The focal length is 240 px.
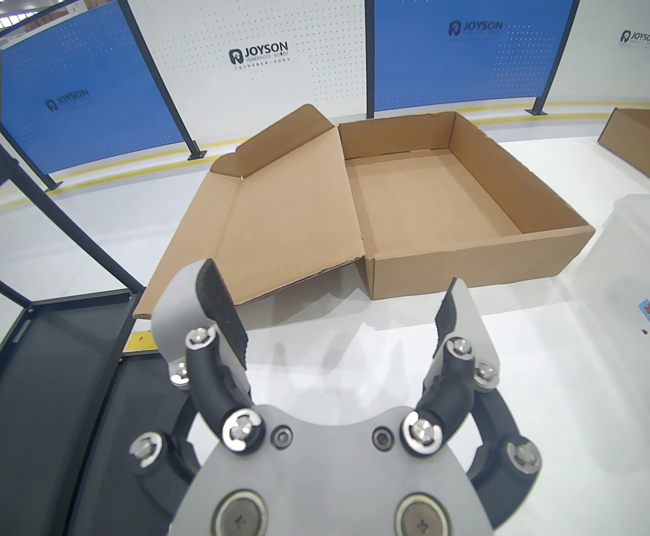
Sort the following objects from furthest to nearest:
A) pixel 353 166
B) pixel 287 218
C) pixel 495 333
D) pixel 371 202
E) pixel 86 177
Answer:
pixel 86 177, pixel 353 166, pixel 371 202, pixel 287 218, pixel 495 333

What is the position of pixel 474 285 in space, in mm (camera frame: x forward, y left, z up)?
(248, -165, -18)

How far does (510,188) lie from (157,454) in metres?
0.416

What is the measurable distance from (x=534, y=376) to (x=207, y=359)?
0.838ft

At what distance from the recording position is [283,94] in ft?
5.062

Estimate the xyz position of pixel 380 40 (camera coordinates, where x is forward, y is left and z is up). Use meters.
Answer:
(1.393, -0.394, 1.382)

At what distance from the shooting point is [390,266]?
0.214m

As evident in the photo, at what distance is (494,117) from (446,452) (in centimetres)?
225.6

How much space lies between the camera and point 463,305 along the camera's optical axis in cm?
9.8

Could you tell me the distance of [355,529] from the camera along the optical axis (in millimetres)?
47

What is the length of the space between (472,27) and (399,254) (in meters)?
2.050

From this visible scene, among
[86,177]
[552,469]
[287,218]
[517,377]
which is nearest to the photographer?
[552,469]

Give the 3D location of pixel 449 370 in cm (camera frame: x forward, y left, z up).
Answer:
(7.4, -4.2, -3.2)

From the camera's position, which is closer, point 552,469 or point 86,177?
point 552,469

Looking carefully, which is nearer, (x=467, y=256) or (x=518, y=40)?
(x=467, y=256)

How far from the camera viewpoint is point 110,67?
1270mm

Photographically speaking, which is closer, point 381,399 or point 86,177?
point 381,399

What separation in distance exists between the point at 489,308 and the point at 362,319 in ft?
0.417

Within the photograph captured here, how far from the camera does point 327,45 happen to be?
1.385 m

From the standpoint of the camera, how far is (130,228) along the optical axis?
1205 mm

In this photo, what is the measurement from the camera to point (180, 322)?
9.1 centimetres

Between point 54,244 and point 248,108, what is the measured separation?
141.9cm

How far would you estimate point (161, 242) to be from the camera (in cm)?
109.2
